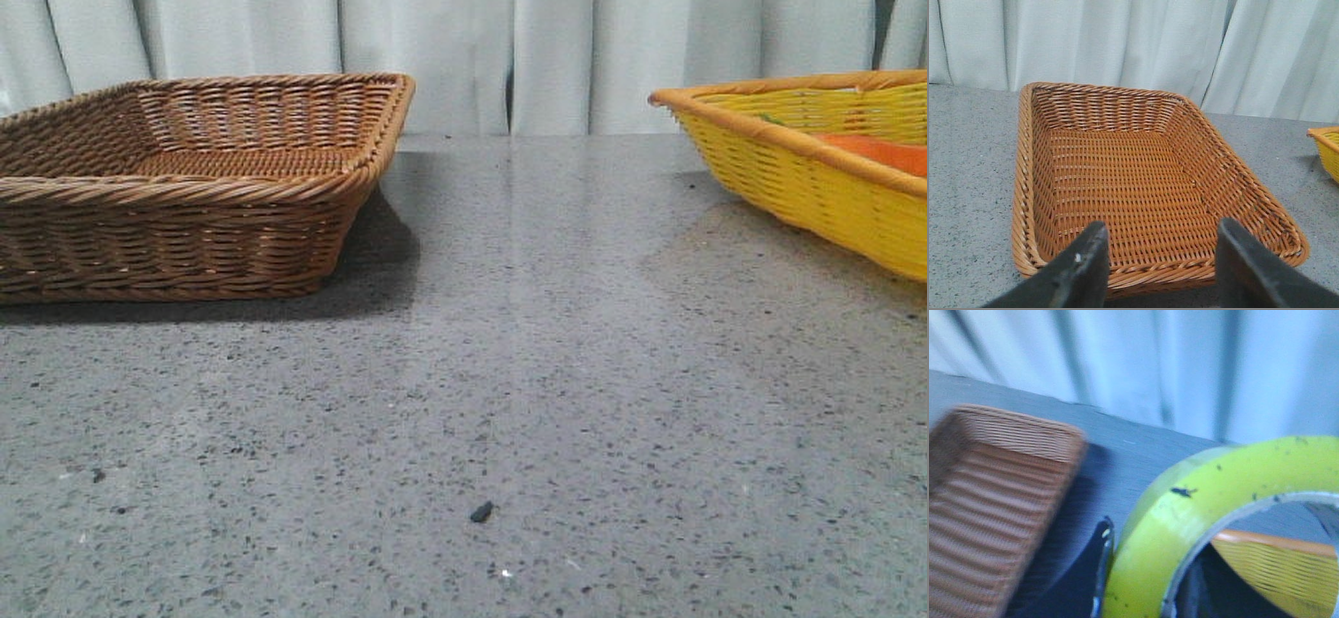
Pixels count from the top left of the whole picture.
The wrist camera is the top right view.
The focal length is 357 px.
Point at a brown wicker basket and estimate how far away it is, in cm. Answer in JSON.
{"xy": [1147, 273], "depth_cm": 24.6}
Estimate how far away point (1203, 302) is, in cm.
31.6
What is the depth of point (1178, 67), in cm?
61.1
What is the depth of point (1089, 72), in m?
0.590
